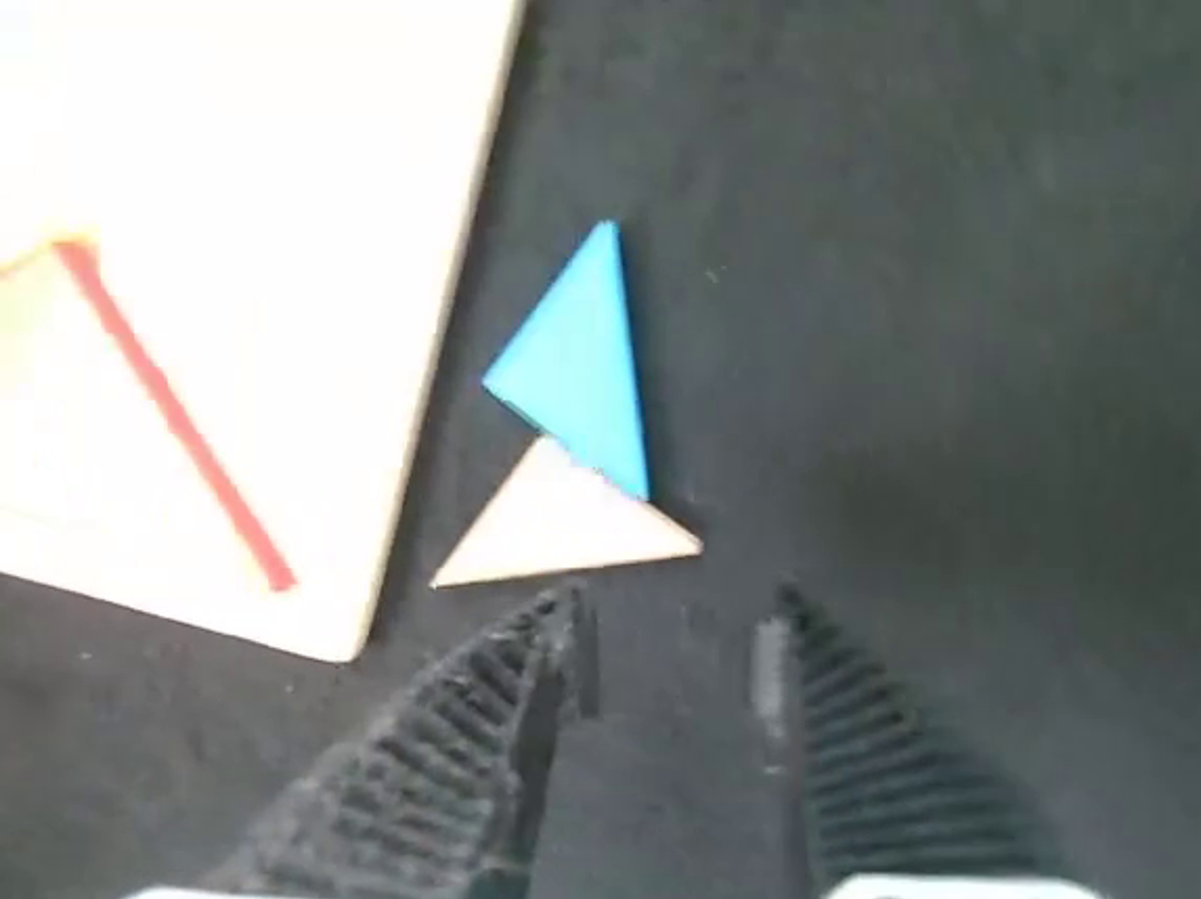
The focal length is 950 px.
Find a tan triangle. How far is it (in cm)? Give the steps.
Position in the image: (566, 527)
Opposite edges: (550, 435), (566, 571)
Size in the image = √((566 - 550)² + (571 - 435)²) = 137 px
Real size ≈ 2.5 cm
Depth = focal length · real size / size in the image = 950 · 2.5 / 137 = 17.3 cm
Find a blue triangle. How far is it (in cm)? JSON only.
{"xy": [575, 365], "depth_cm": 16.4}
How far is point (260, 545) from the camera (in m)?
0.17
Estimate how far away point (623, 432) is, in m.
0.17
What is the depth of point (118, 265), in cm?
16.6
